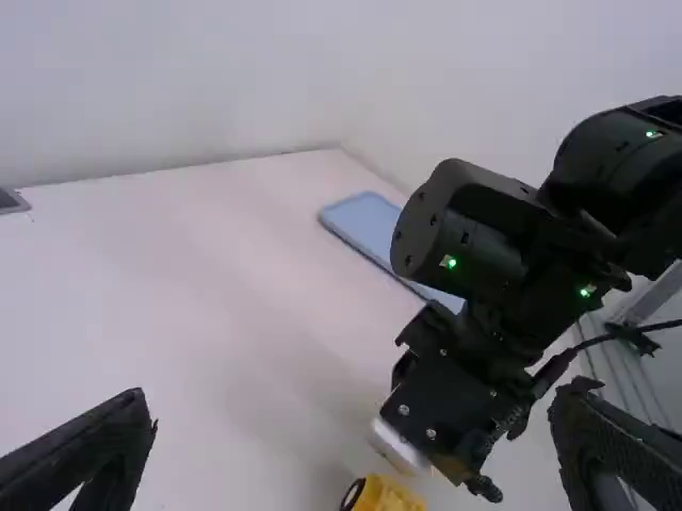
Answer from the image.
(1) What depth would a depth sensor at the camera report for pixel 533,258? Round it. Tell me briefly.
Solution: The distance from the camera to pixel 533,258 is 9 in.
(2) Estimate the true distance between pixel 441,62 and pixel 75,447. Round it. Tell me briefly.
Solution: The real-world distance between pixel 441,62 and pixel 75,447 is approximately 37 in.
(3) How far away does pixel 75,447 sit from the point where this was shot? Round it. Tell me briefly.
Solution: In camera coordinates, pixel 75,447 has a depth of 3 in.
